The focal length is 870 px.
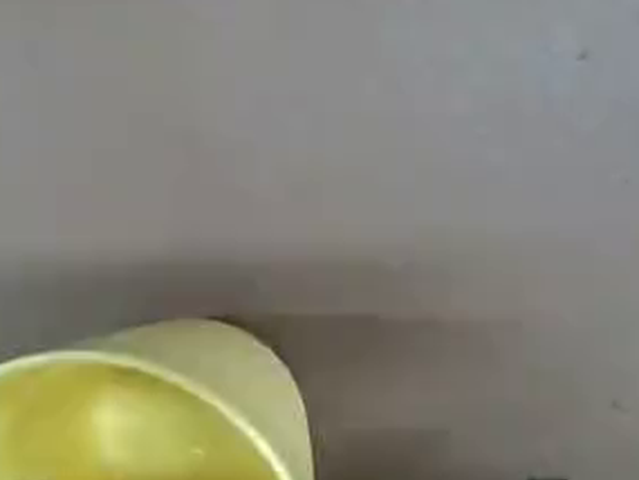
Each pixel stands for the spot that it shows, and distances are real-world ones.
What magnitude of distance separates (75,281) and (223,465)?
5.9 cm

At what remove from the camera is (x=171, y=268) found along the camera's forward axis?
0.221 metres

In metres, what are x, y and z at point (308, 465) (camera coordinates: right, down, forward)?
(-0.002, 0.044, 0.175)

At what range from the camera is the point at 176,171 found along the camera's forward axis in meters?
0.219

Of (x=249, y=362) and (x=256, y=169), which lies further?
(x=256, y=169)

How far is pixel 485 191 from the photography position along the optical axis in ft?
0.697

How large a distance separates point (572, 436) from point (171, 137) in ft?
0.409

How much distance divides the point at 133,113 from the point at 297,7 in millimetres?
49

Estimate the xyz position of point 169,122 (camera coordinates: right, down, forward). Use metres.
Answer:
(-0.038, -0.030, 0.218)

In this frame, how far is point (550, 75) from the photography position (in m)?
0.208

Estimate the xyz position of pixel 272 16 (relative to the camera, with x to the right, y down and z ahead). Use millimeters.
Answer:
(-12, -55, 213)

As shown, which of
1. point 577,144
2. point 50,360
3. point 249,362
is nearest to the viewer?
point 50,360

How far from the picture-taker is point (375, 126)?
0.700 ft

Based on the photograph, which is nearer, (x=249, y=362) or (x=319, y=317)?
(x=249, y=362)

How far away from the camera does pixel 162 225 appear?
22.0 cm

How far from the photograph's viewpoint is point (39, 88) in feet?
0.720

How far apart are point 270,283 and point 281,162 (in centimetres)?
3.0

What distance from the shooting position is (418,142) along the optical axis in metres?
0.213

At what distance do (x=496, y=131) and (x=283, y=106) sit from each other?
0.053m

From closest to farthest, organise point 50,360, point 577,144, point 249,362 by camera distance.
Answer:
point 50,360 → point 249,362 → point 577,144

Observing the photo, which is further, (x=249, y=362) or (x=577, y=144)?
(x=577, y=144)

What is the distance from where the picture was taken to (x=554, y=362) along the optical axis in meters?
0.215
